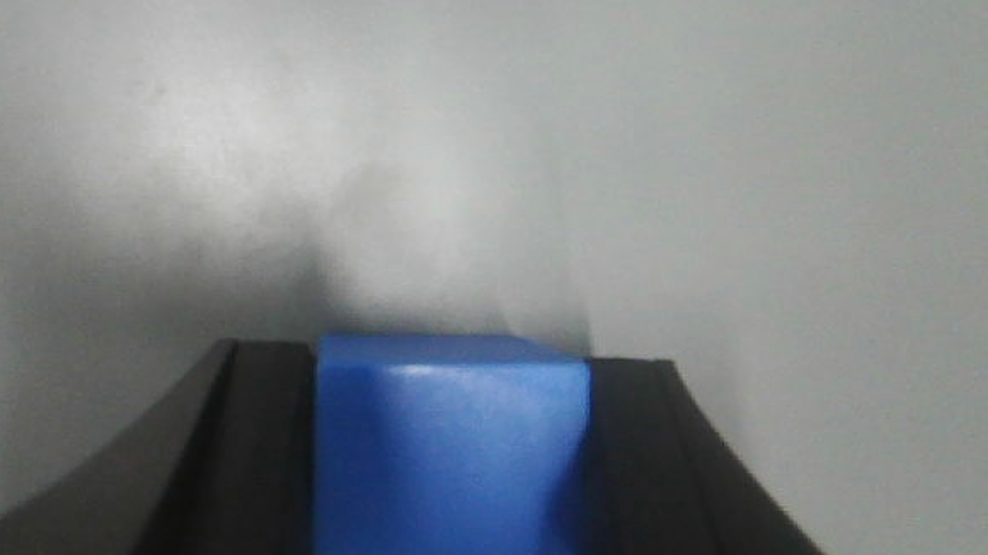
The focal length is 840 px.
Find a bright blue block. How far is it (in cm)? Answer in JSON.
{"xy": [448, 438], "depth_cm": 10.2}
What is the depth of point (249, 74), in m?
0.142
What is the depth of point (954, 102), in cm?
16.5
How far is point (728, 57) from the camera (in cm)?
15.5
